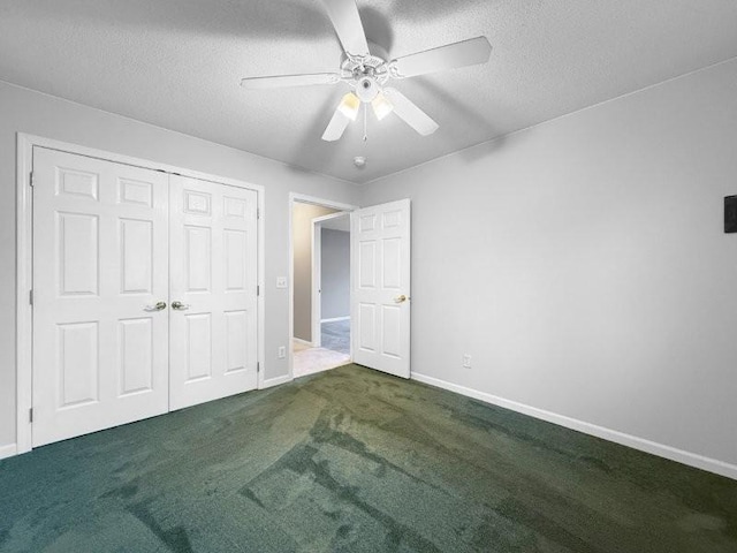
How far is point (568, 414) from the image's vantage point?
2426 millimetres

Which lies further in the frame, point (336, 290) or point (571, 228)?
point (336, 290)

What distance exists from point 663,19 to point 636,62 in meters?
0.35

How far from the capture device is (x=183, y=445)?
84.8 inches

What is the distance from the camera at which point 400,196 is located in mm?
3729

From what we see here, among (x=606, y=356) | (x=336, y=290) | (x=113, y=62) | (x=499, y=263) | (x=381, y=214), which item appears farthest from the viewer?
(x=336, y=290)

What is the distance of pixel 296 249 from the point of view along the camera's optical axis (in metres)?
5.70

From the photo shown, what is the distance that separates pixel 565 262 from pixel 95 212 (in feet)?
12.1

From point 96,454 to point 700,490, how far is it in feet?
12.1

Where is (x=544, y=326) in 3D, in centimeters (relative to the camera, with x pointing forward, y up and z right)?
(256, -42, 147)

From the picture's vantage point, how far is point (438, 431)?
2.37 m

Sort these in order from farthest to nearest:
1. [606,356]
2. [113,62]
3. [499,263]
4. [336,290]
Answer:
[336,290], [499,263], [606,356], [113,62]

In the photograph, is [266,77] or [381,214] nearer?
[266,77]

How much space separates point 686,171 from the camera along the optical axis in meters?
1.96

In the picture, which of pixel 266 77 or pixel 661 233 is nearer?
pixel 266 77

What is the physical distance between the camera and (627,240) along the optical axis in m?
2.17

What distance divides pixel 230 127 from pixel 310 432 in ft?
8.49

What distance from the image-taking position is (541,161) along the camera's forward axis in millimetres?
2566

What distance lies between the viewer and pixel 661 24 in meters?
1.54

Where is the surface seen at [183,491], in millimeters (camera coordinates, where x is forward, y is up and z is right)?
(1691, -1192, -1026)

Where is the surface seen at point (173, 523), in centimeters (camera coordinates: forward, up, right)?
(147, -119, -94)

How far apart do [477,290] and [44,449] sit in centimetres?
357

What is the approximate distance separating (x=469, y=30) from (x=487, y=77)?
445mm
